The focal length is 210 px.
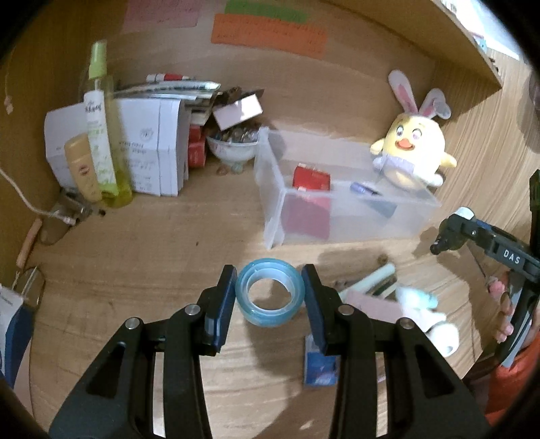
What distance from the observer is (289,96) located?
1.148 ft

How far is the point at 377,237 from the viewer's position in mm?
261

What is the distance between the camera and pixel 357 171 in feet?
1.19

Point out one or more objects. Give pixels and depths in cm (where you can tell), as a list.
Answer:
- bowl [233,149]: 29.8 cm
- blue card [319,365]: 13.1 cm
- green spray bottle [101,135]: 16.2 cm
- clear plastic bin [338,203]

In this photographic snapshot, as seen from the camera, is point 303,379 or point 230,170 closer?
point 303,379

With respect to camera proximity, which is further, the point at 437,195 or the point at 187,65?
the point at 437,195

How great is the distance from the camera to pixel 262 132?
0.27 metres

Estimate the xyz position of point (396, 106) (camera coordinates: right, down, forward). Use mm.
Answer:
(311, -275, 386)

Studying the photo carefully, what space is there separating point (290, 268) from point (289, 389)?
0.10 m

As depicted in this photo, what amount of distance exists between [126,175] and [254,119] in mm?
255

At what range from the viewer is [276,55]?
0.29m

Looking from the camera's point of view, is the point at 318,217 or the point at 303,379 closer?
the point at 303,379

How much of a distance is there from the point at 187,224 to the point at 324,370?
208 mm

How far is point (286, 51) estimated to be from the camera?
0.28 metres

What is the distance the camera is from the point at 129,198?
23.7 centimetres

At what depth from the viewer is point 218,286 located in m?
0.09

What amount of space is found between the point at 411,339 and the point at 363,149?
345 mm

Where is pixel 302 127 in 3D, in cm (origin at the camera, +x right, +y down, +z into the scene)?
(6.7, -19.1, 40.1)
